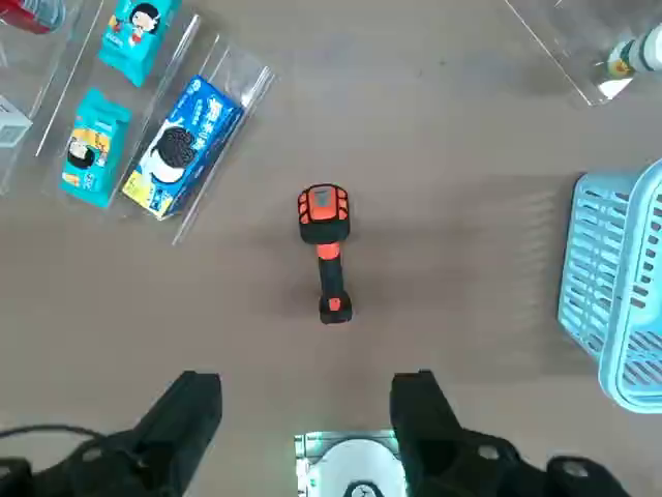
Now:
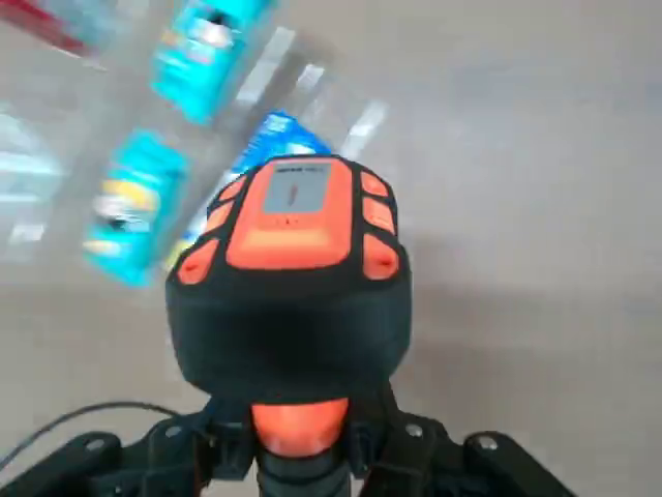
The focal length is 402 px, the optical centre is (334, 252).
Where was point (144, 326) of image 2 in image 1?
[99, 243]
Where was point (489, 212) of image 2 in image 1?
[348, 144]
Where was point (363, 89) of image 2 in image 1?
[258, 55]
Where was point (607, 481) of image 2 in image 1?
[421, 304]
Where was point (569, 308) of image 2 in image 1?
[398, 203]
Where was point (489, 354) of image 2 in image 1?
[353, 236]
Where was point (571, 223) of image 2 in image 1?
[397, 149]
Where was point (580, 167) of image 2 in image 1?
[401, 113]
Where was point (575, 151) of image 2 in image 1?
[398, 102]
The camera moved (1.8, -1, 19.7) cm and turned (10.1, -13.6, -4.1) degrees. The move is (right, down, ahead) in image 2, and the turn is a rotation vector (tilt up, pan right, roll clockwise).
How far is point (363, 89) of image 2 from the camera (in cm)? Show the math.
Same point in image 1: (258, 55)
Lens distortion: small
Corrected for the turn = (258, 55) rotated by (-10.1, 13.6, 4.1) degrees = (367, 137)
Parallax in y = 137 - 89 = 48 px
Pixels from centre = 137 - 252 = -115 px
Depth = (focal length * move down - pixels from centre * move ahead) / parallax = (402 * (-1) - (-115) * 19.7) / 48 = (-402 - (-2265.5)) / 48 = 1863.5 / 48 = 38.8 cm
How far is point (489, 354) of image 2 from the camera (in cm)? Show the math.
Same point in image 1: (353, 236)
Lens distortion: small
Corrected for the turn = (353, 236) rotated by (-10.1, 13.6, 4.1) degrees = (451, 313)
Parallax in y = 313 - 354 = -41 px
Pixels from centre = 313 - 252 = 61 px
Depth = (focal length * move down - pixels from centre * move ahead) / parallax = (402 * (-1) - 61 * 19.7) / (-41) = (-402 - 1201.7) / (-41) = -1603.7 / (-41) = 39.1 cm
